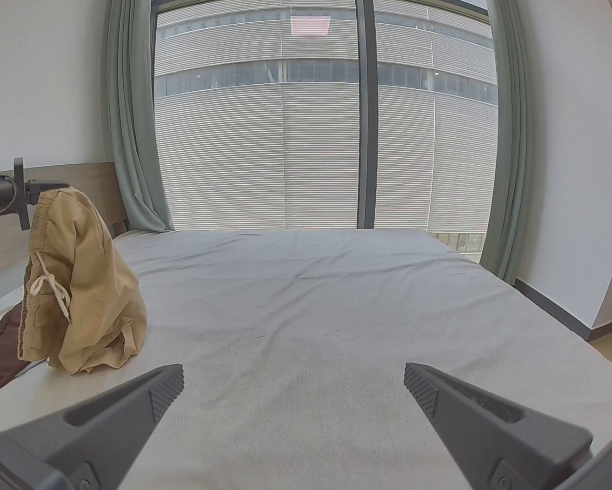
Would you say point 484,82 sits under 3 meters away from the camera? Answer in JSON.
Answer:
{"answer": true}
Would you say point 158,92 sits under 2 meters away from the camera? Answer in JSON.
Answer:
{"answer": true}
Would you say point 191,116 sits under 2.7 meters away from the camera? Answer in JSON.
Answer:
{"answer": true}
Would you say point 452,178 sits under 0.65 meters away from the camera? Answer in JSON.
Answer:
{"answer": false}
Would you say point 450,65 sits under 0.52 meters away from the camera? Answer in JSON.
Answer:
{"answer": false}
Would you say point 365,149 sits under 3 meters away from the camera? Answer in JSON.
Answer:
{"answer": true}
